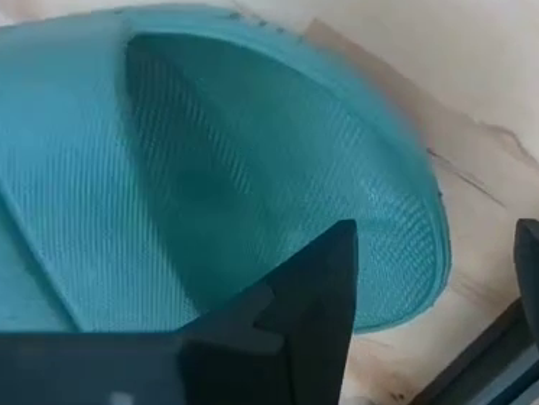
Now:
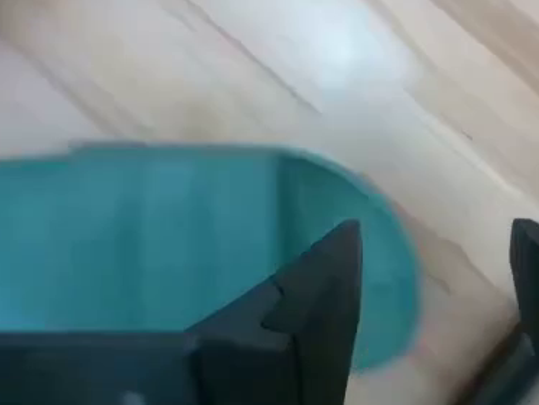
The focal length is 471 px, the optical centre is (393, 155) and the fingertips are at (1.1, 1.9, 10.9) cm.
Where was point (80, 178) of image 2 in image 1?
out of view
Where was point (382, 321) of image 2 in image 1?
[388, 271]
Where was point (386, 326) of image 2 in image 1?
[394, 278]
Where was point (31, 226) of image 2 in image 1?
out of view
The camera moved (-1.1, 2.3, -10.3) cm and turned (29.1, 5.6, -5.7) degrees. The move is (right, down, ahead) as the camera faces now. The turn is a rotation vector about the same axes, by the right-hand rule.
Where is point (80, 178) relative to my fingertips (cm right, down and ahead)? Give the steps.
Match in image 1: out of view, so can't triangulate
Depth by eye: about 21.0 cm
Right of the camera = (x - centre x) * depth / focal length = (80 - 393) * 21.0 / 471 = -14.0 cm
Down from the camera = (y - centre y) * depth / focal length = (178 - 155) * 21.0 / 471 = 1.0 cm
Offset = (right, down, depth) - fingertips = (-14.0, 1.0, 21.0) - (1.1, 1.9, 10.9) = (-15.1, -0.9, 10.1) cm
Between the fingers? no
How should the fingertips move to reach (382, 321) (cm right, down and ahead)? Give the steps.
Match in image 1: (388, 271)
Lens distortion: small
With the camera's turn undone = (388, 271) rotated by (-29.1, -5.6, 5.7) degrees = (301, 591)
Shift in y = 591 - 321 = 270 px
Pixels from centre = 591 - 155 = 436 px
Depth = (focal length * move down - pixels from centre * move ahead) / shift = (471 * 2.3 - 436 * (-10.3)) / 270 = (1083.3 - (-4490.8)) / 270 = 5574.1 / 270 = 20.6 cm
Right of the camera = (x - centre x) * depth / focal length = (382 - 393) * 20.6 / 471 = -0.5 cm
Down from the camera = (y - centre y) * depth / focal length = (321 - 155) * 20.6 / 471 = 7.3 cm
Offset = (right, down, depth) - fingertips = (-0.5, 7.3, 20.6) - (1.1, 1.9, 10.9) = (-1.6, 5.4, 9.7) cm
Between the fingers? no
